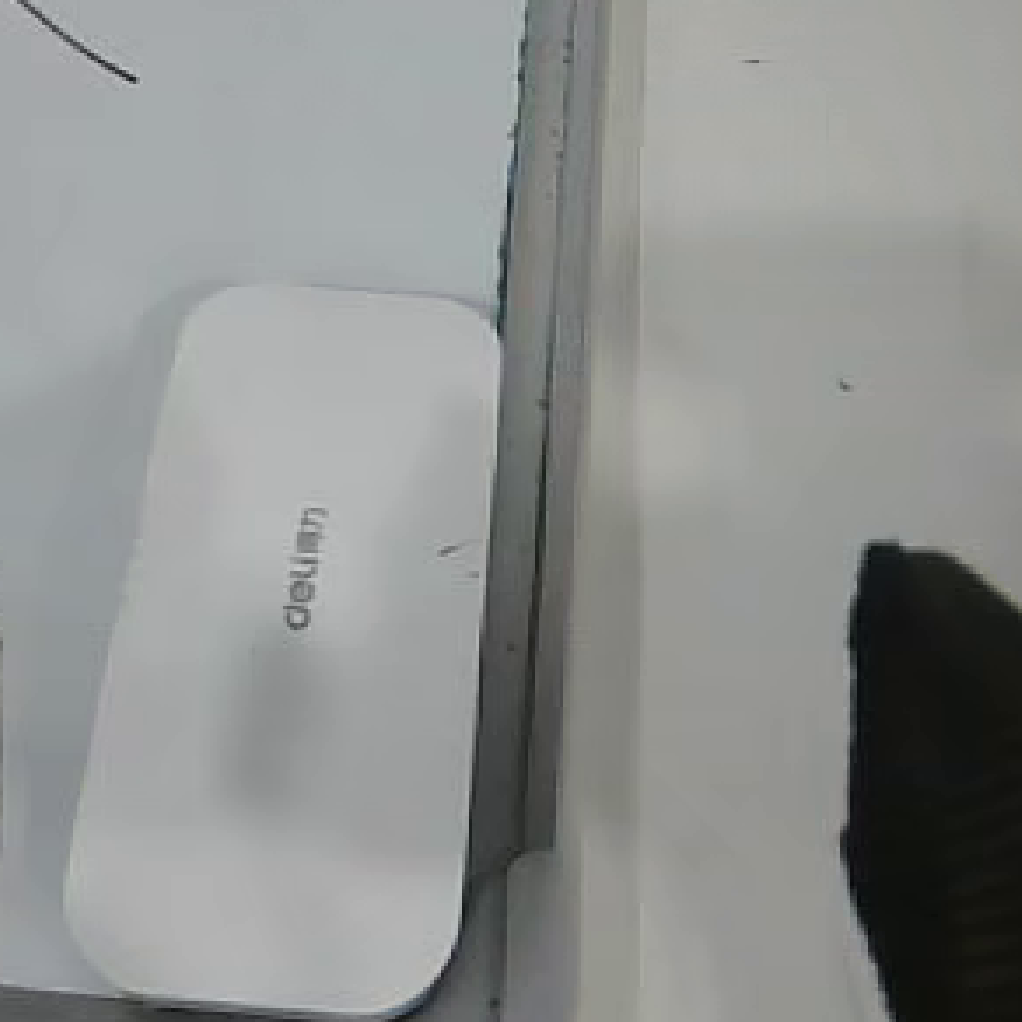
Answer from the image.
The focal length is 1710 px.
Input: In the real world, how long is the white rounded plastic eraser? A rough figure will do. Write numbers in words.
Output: One hundred thirty-three millimetres
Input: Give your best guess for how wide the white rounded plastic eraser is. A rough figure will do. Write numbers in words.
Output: Sixty-two millimetres
